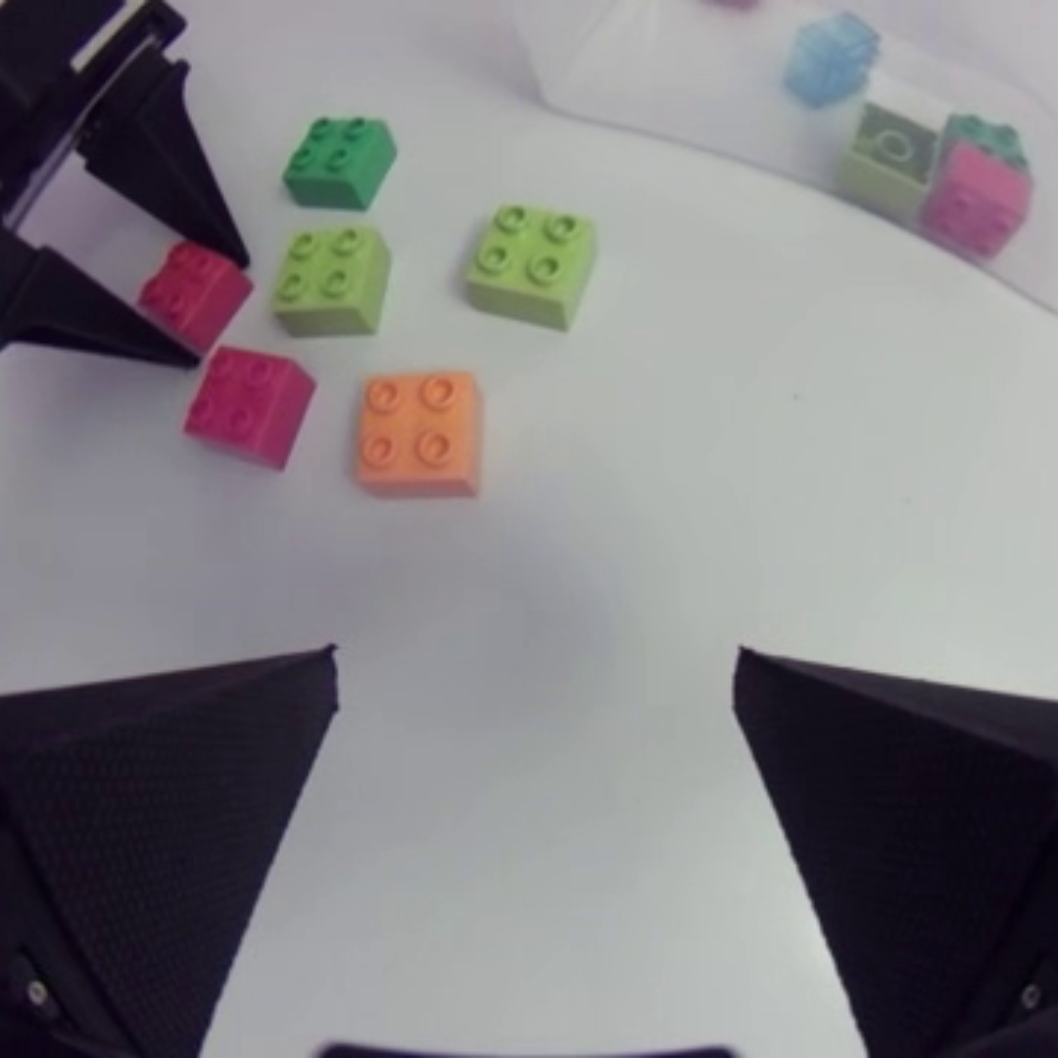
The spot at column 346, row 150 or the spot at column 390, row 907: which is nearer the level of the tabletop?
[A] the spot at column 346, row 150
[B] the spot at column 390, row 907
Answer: [B]
